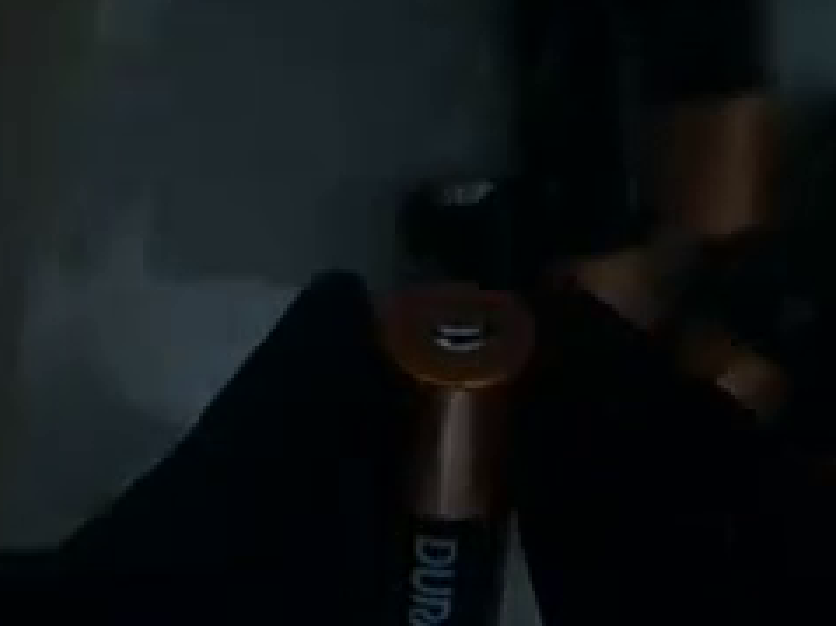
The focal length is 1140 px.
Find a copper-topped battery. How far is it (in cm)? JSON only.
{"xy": [452, 326], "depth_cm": 9.4}
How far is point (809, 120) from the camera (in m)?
0.147
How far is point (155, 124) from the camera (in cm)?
14.3
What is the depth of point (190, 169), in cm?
14.5
